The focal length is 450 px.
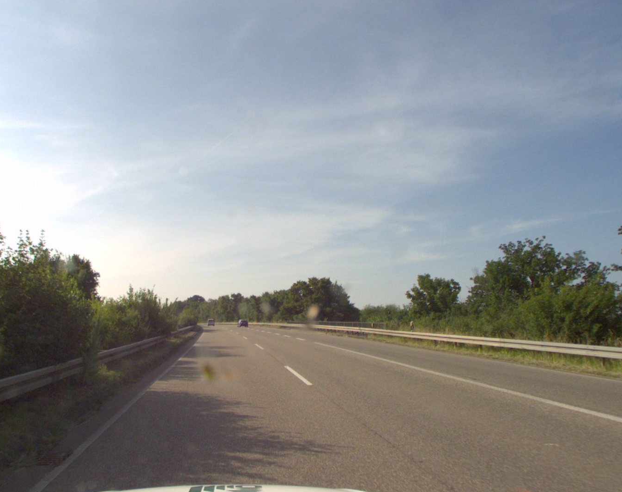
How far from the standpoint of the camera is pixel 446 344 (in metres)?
23.4

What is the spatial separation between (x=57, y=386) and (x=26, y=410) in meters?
1.69

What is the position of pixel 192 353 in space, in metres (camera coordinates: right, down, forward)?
(-5.41, 4.74, 19.25)

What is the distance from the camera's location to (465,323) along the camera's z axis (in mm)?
30455

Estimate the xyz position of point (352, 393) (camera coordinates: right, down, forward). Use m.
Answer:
(0.76, 2.90, 8.93)

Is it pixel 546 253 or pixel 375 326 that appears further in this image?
pixel 375 326

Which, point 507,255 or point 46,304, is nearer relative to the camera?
point 46,304

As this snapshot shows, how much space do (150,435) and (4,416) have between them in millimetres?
2036

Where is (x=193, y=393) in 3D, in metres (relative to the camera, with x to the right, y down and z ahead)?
(-2.40, 2.95, 8.55)

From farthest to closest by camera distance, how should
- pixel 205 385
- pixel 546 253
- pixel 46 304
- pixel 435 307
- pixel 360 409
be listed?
1. pixel 435 307
2. pixel 546 253
3. pixel 205 385
4. pixel 360 409
5. pixel 46 304

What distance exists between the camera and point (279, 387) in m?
9.59

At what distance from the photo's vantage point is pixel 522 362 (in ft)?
54.4

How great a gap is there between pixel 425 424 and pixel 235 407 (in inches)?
119

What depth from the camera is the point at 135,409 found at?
22.9 feet

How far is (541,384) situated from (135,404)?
907cm

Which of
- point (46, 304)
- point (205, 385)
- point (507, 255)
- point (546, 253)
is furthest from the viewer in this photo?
point (507, 255)

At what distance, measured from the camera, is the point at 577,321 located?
67.3ft

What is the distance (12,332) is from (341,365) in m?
10.4

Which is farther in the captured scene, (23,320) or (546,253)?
(546,253)

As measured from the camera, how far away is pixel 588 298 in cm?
2144

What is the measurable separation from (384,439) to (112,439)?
3.41 meters

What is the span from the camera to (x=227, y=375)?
11407 millimetres

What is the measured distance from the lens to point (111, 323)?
1196cm
